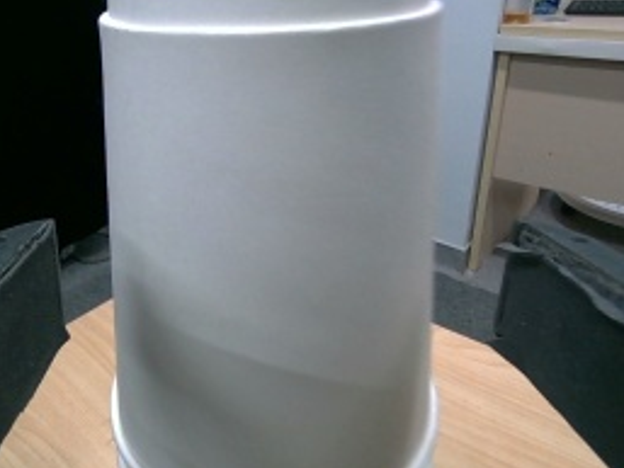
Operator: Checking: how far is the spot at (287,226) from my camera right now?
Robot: 9.2 centimeters
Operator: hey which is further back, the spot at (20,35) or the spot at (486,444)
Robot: the spot at (20,35)
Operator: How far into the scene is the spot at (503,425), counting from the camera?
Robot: 45.9 centimeters
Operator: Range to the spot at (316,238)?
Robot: 9.4 centimeters
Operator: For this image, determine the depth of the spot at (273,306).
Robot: 9.7 centimeters
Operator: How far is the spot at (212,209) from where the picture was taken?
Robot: 9.2 centimeters
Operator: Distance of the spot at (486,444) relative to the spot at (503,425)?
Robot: 2.8 centimeters
